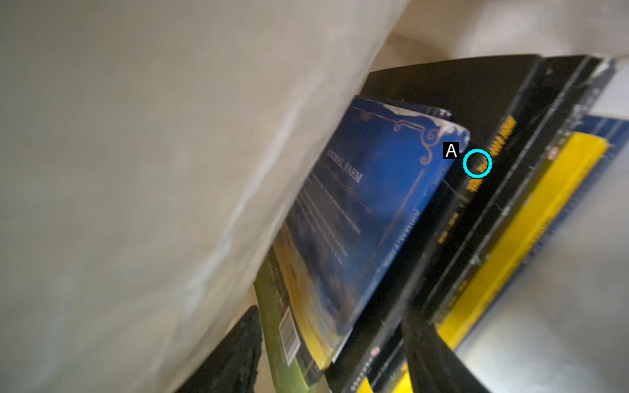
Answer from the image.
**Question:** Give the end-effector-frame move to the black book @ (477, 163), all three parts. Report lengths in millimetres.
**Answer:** Right by 71 millimeters, then up by 52 millimeters, then forward by 38 millimeters

